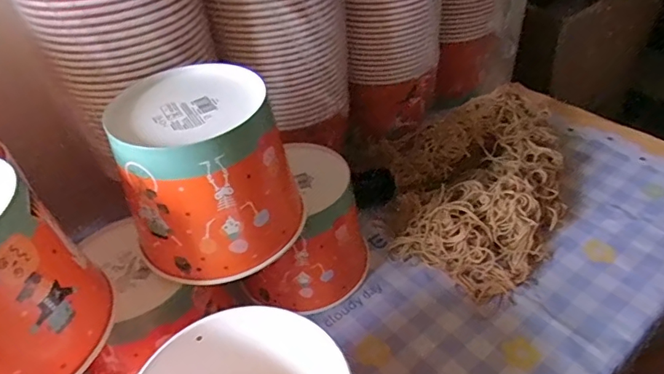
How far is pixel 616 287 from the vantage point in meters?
0.554

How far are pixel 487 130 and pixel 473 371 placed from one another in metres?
0.341

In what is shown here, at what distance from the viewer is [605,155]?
753 mm

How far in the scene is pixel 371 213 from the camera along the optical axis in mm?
680

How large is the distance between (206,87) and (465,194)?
1.158 feet

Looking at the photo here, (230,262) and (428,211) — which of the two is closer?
(230,262)

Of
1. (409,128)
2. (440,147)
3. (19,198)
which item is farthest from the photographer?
(409,128)

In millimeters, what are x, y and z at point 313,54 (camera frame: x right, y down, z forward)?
(-21, -150, 546)

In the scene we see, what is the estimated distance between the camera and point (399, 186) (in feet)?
2.164

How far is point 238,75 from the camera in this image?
0.428 m

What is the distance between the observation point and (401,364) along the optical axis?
49.9cm

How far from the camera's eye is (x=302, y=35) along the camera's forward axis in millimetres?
525

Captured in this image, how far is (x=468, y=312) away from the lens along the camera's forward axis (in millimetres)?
538

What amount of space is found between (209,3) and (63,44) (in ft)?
0.487

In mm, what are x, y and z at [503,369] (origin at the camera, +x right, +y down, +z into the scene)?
(173, 184, 487)

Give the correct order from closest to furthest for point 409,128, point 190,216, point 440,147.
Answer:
point 190,216
point 440,147
point 409,128

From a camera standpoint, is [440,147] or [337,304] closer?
[337,304]

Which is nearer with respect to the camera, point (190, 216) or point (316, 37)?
point (190, 216)

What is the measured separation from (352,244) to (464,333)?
0.502 ft

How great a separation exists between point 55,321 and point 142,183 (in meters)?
0.115

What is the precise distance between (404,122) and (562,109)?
292 millimetres

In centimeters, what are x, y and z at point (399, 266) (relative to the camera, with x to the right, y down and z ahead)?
(8.4, 9.8, 59.7)

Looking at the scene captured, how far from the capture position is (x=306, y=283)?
20.86 inches
